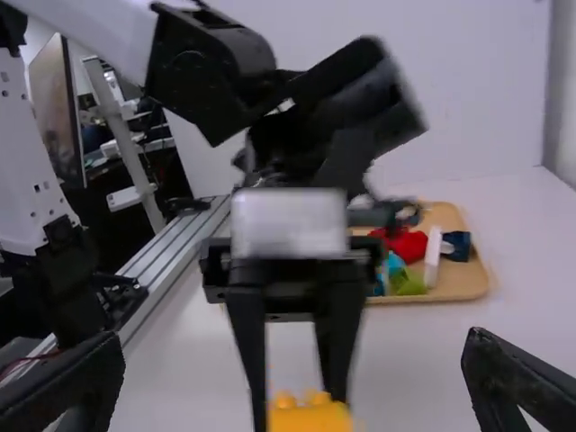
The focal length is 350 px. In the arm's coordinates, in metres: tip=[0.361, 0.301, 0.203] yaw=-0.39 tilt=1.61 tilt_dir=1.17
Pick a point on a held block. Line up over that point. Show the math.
Held block: at (310, 417)
Where the gripper would land: below the picture
Error right in the picture: about -0.004 m
Error up in the picture: about 0.022 m
Picture right, in the arm's axes = (cos(yaw), sin(yaw)) = (cos(-0.39), sin(-0.39)) = (0.925, -0.380)
Picture up, in the arm's axes = (-sin(yaw), cos(yaw)) = (0.380, 0.925)
Move = error right * picture right + error up * picture up = -0.004 * (0.925, -0.380) + 0.022 * (0.380, 0.925) = (0.005, 0.022) m
Target = tip + move = (0.361, 0.301) + (0.005, 0.022) = (0.366, 0.323) m
Length of the move = sqrt(0.005^2 + 0.022^2) = 0.023 m
Lined up to begin with (within 0.02 m)? 0.023 >= 0.02, so no
